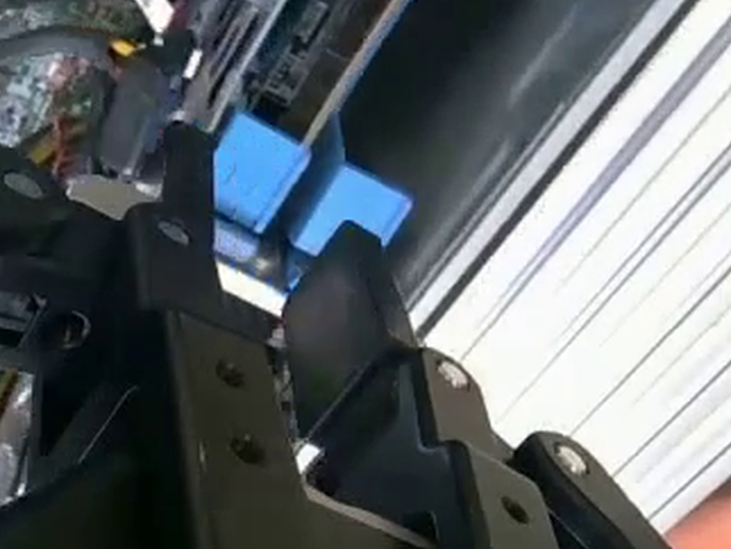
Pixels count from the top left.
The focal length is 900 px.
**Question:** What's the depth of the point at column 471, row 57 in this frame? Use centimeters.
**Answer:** Close to 28.5 centimeters.

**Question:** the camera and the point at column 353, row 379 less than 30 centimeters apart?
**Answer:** yes

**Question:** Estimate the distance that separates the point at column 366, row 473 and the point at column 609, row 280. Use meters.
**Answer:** I'd say 0.332 meters.

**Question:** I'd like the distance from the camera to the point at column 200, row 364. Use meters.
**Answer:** It's roughly 0.090 meters from the lens.

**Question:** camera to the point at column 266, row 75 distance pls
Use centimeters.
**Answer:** About 21.8 centimeters from the camera.

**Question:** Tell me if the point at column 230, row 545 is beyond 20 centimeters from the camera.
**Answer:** no

